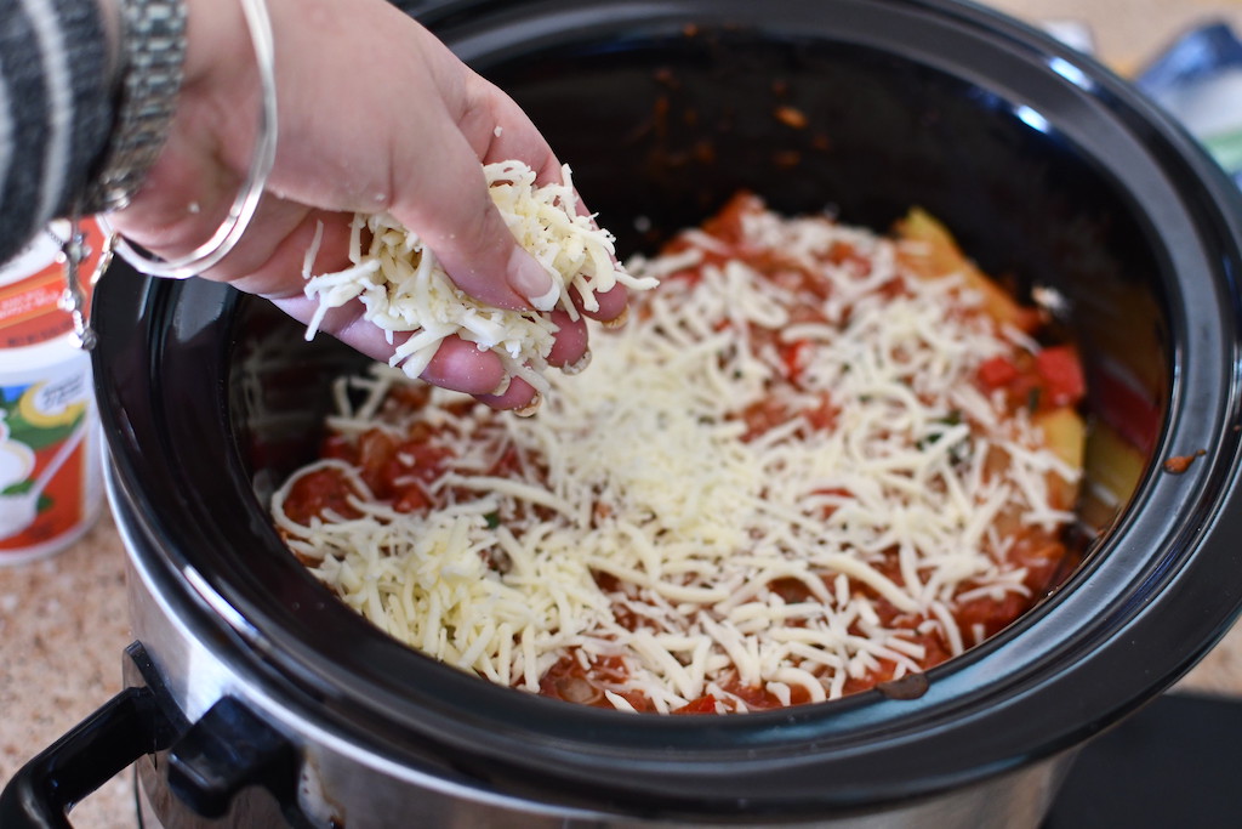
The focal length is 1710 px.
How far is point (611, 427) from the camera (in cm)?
54.3
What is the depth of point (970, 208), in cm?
61.3
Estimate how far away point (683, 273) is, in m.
0.62
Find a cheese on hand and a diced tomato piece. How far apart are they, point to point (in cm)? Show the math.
Cheese on hand: pixel (448, 307), depth ~ 43.8 cm
Diced tomato piece: pixel (319, 497), depth ~ 50.5 cm
Offset in the image plane ~ 6.8 cm
Depth offset = 50.5 - 43.8 = 6.7 cm
Straight-line distance = sqrt(offset in the image plane**2 + depth offset**2) = sqrt(6.8**2 + 6.7**2) = 9.5 cm
